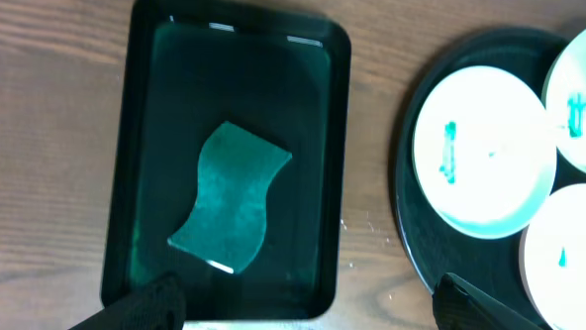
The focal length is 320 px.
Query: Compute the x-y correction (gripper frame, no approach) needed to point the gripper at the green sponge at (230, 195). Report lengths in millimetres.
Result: Go 70 millimetres left and 68 millimetres down.
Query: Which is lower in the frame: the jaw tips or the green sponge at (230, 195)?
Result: In the frame, the jaw tips appear lower than the green sponge at (230, 195).
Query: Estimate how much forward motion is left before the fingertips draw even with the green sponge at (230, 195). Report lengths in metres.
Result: 0.176 metres more.
